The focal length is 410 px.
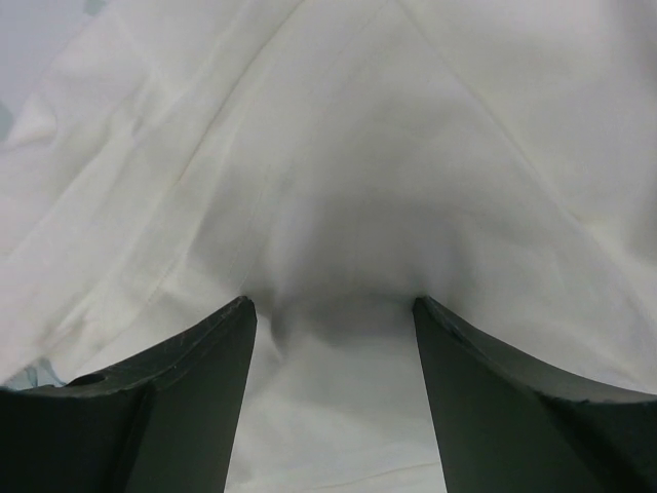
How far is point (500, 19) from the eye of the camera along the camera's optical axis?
0.374ft

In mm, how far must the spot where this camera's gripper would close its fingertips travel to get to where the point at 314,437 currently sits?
62

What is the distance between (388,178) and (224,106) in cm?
5.9

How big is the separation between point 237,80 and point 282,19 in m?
0.023

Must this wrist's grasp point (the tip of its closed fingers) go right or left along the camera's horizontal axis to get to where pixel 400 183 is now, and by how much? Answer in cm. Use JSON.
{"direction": "right", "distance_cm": 2.3}

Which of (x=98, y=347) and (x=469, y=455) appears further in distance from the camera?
(x=98, y=347)

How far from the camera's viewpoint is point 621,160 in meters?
0.124

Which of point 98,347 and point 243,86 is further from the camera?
point 98,347

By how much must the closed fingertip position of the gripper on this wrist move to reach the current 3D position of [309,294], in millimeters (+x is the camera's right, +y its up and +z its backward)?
(-9, 3, -1)

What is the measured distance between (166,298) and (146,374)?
0.091 meters

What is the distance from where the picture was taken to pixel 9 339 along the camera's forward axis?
0.589 ft

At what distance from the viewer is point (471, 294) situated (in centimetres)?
14.3

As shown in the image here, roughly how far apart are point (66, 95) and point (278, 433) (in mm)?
152

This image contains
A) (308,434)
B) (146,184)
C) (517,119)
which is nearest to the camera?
(517,119)

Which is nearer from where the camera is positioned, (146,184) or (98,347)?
(146,184)

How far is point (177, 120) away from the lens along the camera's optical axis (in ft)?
0.451

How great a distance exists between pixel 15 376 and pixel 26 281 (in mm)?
50

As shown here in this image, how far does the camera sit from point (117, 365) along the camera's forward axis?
81 millimetres

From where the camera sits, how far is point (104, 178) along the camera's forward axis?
0.149m

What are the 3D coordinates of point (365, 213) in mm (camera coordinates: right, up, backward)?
(10, 14, -139)

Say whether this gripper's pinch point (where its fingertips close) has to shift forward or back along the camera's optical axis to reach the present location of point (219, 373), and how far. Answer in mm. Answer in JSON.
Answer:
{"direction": "back", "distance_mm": 47}

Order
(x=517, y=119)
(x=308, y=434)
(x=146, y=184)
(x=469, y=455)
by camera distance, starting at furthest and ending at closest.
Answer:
(x=308, y=434)
(x=146, y=184)
(x=517, y=119)
(x=469, y=455)

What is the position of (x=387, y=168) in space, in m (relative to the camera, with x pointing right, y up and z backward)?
(0.017, 0.028, -0.133)

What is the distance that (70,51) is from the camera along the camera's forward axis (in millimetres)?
133

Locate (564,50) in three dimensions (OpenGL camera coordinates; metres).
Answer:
(0.065, 0.058, -0.115)

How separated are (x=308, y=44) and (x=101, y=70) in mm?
72

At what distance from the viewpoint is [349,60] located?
12.3cm
